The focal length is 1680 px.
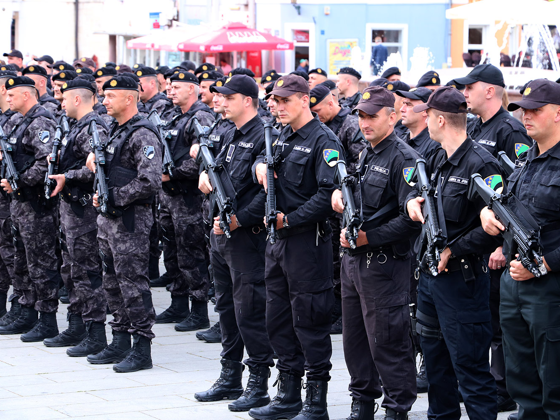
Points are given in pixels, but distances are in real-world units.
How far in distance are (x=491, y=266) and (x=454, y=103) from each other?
4.15 feet

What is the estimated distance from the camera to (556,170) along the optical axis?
9.60 metres

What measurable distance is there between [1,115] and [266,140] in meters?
6.93

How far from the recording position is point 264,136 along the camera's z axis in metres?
12.9

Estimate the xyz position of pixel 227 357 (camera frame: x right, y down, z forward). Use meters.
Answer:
(-0.41, 1.15, 13.08)

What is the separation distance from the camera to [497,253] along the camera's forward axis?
11.0 meters

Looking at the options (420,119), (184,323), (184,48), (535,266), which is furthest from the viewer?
(184,48)

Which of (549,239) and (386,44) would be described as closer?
(549,239)

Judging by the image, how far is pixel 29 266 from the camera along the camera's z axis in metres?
16.5

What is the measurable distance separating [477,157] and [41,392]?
15.0 ft

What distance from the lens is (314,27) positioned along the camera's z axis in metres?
60.2

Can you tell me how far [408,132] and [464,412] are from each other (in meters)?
4.05

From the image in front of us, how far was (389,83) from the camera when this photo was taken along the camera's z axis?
17391mm

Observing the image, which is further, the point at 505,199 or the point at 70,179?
the point at 70,179

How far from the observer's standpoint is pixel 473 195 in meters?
10.0

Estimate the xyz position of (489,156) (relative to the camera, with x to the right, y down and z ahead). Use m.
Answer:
(1.31, -0.34, 10.47)

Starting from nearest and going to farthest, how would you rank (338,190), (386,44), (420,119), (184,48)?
1. (338,190)
2. (420,119)
3. (184,48)
4. (386,44)

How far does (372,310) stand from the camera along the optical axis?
1072cm

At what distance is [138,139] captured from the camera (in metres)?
14.1

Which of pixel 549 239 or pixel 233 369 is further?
pixel 233 369

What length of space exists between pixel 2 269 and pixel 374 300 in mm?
8271

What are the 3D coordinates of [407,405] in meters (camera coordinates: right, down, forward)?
(0.81, 1.24, 10.66)

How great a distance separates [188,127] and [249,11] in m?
43.3
